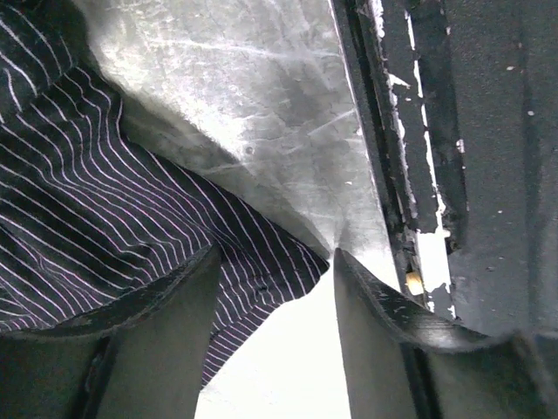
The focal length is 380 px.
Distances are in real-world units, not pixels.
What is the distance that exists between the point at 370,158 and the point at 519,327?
10.1cm

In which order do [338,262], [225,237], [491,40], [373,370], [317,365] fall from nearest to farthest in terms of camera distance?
1. [373,370]
2. [491,40]
3. [338,262]
4. [225,237]
5. [317,365]

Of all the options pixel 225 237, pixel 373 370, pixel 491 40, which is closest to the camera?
pixel 373 370

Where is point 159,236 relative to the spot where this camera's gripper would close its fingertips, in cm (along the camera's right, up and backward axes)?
(-4.8, 0.7, -0.7)

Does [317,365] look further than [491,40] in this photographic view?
Yes

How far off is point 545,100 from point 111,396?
137mm

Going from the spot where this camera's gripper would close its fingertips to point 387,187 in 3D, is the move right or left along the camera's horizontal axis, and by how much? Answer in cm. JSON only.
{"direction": "right", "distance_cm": 4.1}

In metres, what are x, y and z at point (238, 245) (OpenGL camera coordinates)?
(-0.016, -0.015, -0.152)

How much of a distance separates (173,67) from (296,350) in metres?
0.139

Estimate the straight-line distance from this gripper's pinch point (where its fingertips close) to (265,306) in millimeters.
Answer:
33

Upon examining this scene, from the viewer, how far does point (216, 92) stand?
13.0 cm

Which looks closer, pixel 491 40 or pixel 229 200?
pixel 491 40

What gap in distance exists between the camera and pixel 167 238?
0.516 feet

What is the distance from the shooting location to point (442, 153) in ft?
0.416

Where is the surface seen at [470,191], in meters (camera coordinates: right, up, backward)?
(0.068, 0.006, -0.131)

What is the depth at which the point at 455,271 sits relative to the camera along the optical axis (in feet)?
0.488

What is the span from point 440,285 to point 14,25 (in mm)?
171

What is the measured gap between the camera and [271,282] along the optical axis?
15.8 centimetres

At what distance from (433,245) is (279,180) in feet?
0.214

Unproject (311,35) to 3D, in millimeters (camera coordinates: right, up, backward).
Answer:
(10, 54, -116)

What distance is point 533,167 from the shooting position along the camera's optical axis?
0.403 feet

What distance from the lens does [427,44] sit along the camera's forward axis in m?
0.111

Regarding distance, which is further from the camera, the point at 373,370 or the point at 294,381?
the point at 294,381

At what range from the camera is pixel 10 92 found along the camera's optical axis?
0.386 ft

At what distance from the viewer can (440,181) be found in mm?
132

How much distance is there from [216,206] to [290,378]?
0.109 m

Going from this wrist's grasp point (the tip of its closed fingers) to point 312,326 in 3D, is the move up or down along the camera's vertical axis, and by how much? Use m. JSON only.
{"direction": "down", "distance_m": 0.037}
